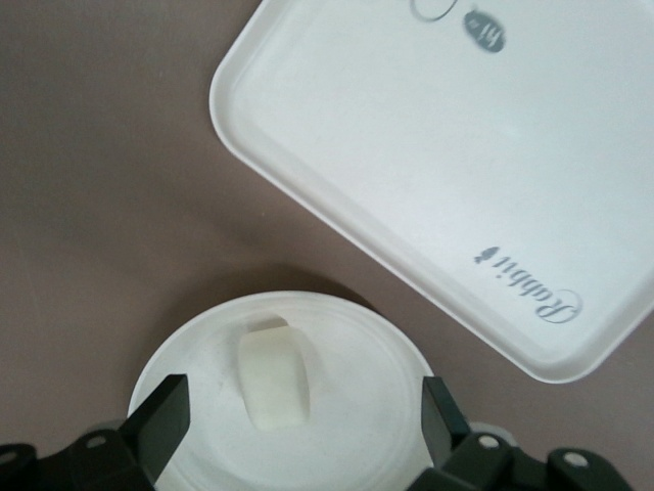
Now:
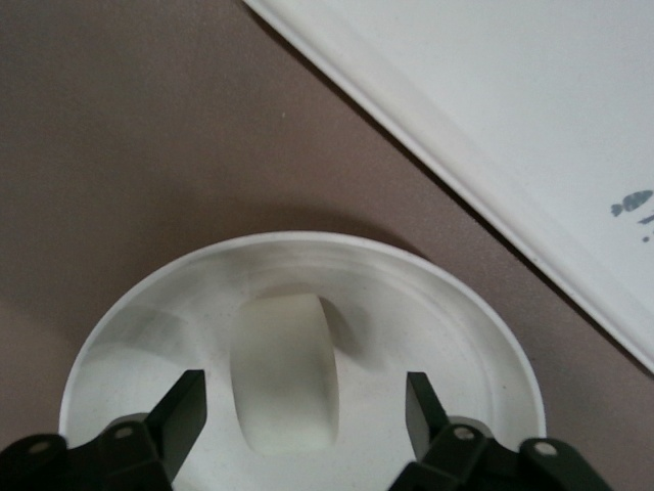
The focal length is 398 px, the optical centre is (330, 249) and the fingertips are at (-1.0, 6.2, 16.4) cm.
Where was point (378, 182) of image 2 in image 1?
[327, 252]
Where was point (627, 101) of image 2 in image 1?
[475, 195]
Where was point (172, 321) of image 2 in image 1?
[195, 350]
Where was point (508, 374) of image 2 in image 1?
[418, 369]
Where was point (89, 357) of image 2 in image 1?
[145, 381]
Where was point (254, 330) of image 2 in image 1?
[252, 353]
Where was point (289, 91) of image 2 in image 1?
[265, 199]
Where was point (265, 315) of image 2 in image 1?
[258, 343]
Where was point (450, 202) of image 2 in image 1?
[372, 262]
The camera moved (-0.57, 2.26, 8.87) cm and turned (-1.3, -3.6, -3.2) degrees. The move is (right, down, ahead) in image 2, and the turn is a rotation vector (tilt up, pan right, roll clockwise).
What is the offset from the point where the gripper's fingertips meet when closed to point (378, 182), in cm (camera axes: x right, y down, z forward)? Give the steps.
In image 1: (327, 252)
Lens distortion: small
Corrected for the turn = (327, 252) rotated by (1.3, 3.6, 3.2) degrees = (352, 243)
Shift in y = 243 - 182 = 61 px
Pixels from centre = 243 - 249 = -6 px
Depth = (focal length · move down - pixels from centre · move ahead) / shift = (398 · 2.26 - (-6) · 8.87) / 61 = (899.48 - (-53.22)) / 61 = 952.7 / 61 = 15.6 cm
Right of the camera = (x - centre x) · depth / focal length = (378 - 330) · 15.6 / 398 = 1.9 cm
Down from the camera = (y - centre y) · depth / focal length = (182 - 249) · 15.6 / 398 = -2.6 cm
Offset = (right, down, depth) - fingertips = (1.9, -2.6, 15.6) - (-1.0, 6.2, 16.4) = (2.9, -8.8, -0.8) cm
Between the fingers? no
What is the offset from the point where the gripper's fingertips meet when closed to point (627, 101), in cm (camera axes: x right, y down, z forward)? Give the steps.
In image 1: (475, 195)
Lens distortion: small
Corrected for the turn = (475, 195) rotated by (1.3, 3.6, 3.2) degrees = (508, 193)
Shift in x = 508 - 627 = -119 px
Pixels from centre = 508 - 330 = 178 px
Depth = (focal length · move right - pixels from centre · move ahead) / shift = (398 · (-0.57) - 178 · 8.87) / (-119) = (-226.86 - 1578.86) / (-119) = -1805.72 / (-119) = 15.2 cm
Right of the camera ≈ 11.5 cm
Down from the camera ≈ -5.7 cm
Offset = (right, down, depth) - fingertips = (11.5, -5.7, 15.2) - (-1.0, 6.2, 16.4) = (12.5, -11.9, -1.2) cm
Between the fingers? no
